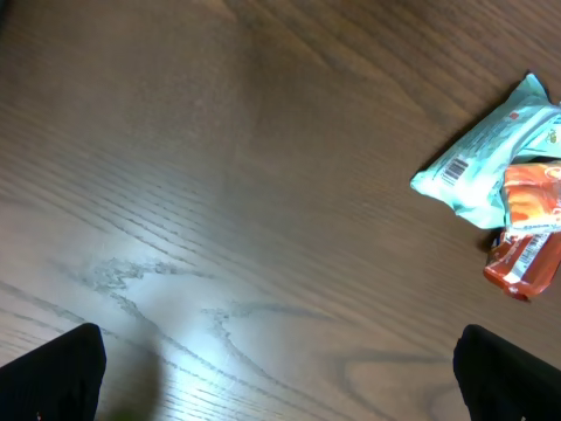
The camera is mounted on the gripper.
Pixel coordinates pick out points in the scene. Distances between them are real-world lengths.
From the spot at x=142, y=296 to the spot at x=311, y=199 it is 15.4 cm.
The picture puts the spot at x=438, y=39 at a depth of 29.1 cm.
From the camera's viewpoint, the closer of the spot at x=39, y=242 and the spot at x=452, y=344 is the spot at x=39, y=242.
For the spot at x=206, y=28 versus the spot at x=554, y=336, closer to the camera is the spot at x=206, y=28.
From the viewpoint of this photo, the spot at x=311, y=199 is 30.1 cm away.
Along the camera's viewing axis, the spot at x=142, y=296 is 29.7 cm out.
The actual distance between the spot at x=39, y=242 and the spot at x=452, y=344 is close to 35.4 cm.
